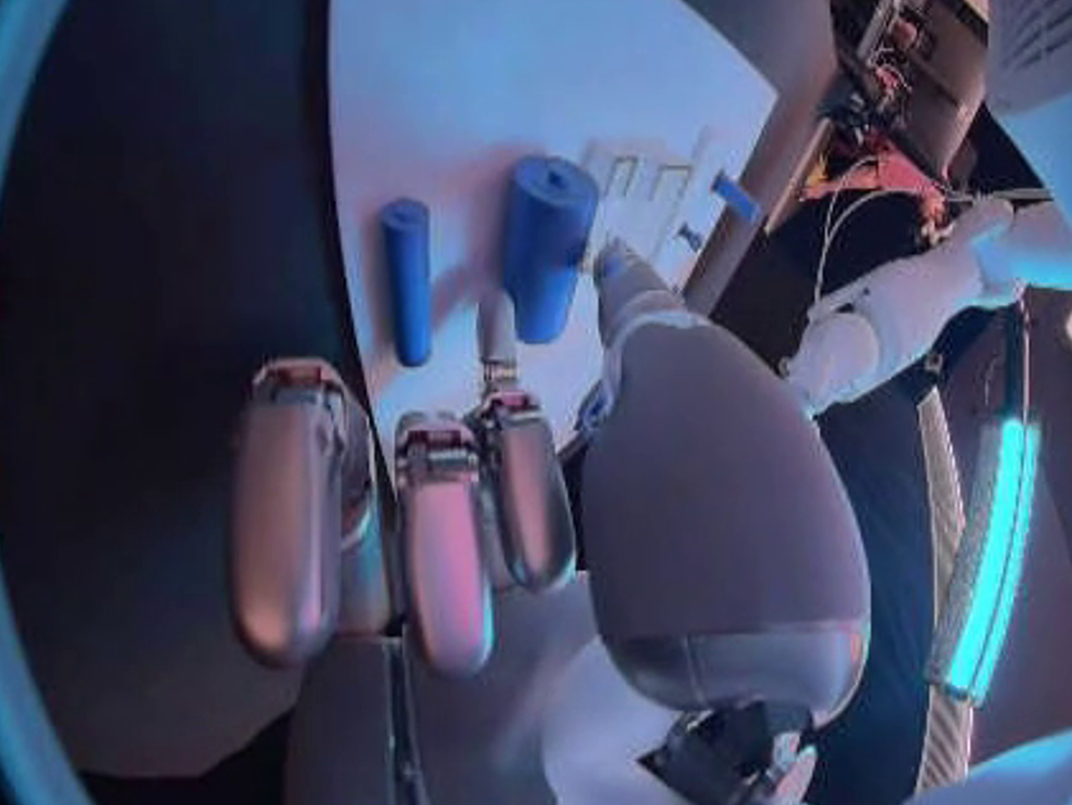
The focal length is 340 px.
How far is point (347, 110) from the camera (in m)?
0.067
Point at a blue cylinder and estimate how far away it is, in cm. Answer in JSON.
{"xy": [553, 202], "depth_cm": 11.0}
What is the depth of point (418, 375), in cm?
15.0
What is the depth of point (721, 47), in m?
0.164
